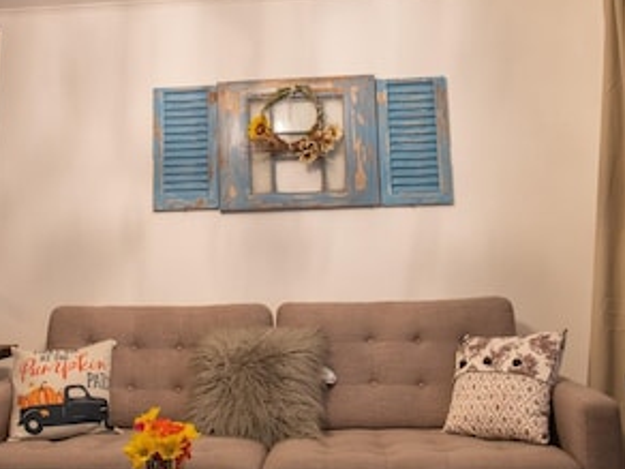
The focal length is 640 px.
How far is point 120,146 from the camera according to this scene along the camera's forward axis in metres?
3.06

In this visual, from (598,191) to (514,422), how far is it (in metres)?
1.03

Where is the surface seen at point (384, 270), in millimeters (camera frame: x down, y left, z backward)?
(155, -311, -2955)

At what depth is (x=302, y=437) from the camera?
2.32 m

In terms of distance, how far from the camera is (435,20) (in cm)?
303

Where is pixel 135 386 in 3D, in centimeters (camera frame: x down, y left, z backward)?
(60, 72, -258)

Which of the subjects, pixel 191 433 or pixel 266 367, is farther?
pixel 266 367

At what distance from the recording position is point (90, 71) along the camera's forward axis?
309cm

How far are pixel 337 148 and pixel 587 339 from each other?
4.48ft

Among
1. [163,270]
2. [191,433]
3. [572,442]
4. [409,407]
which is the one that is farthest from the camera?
[163,270]

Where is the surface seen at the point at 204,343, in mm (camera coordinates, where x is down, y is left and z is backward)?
(419, 432, -2514)

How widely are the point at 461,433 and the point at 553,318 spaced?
0.85 metres

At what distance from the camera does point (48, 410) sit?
2333 mm

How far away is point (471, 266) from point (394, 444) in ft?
3.26

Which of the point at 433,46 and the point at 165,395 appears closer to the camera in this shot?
the point at 165,395

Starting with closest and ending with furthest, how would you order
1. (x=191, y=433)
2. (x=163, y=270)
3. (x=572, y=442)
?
(x=191, y=433) < (x=572, y=442) < (x=163, y=270)

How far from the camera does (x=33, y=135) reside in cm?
307

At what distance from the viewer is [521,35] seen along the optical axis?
300cm

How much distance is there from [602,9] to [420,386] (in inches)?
73.9

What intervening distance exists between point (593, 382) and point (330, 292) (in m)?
1.11

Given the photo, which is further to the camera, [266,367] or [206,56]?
[206,56]

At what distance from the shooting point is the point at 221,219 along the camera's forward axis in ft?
9.84

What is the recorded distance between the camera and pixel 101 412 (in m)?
2.40
